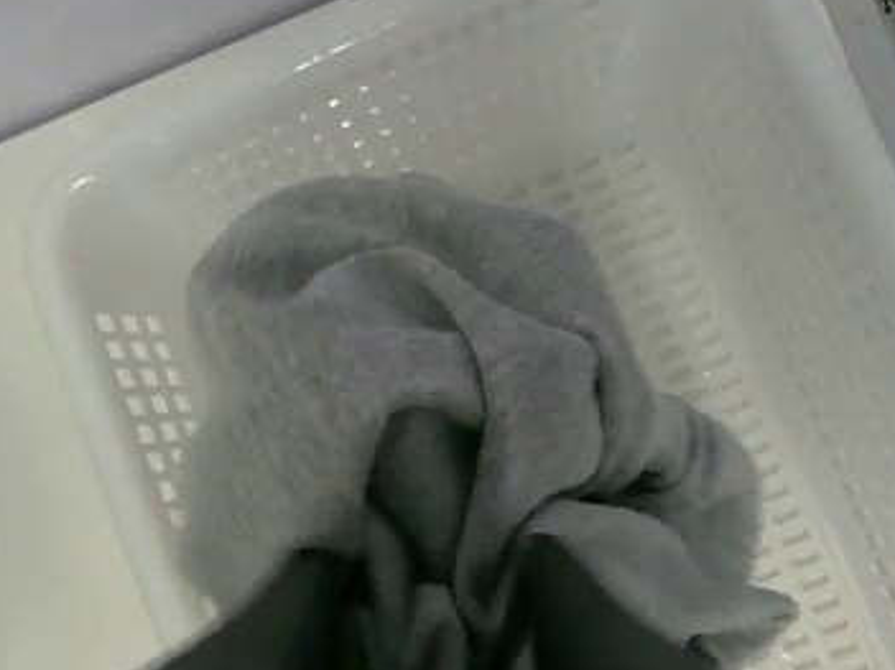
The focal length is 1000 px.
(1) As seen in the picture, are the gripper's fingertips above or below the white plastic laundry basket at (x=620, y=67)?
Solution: below
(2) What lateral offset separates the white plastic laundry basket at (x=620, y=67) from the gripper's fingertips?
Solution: 71 millimetres right
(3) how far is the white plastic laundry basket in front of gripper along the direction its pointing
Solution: approx. 277 millimetres
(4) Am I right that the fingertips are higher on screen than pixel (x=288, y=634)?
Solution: yes
